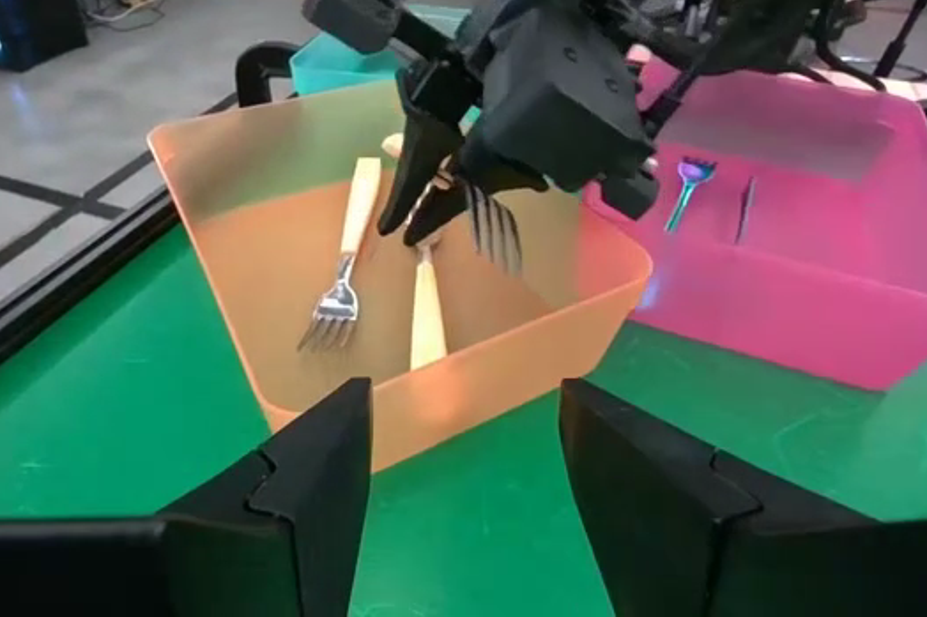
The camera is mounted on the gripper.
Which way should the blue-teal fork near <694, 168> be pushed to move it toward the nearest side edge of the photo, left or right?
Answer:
right
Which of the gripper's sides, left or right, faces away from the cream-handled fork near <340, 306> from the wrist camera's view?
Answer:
right
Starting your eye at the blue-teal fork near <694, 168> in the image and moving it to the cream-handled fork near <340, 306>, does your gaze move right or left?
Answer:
left
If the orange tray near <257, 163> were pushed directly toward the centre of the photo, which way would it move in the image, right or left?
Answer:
right
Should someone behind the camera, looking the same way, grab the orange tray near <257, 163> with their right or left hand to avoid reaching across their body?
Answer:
left
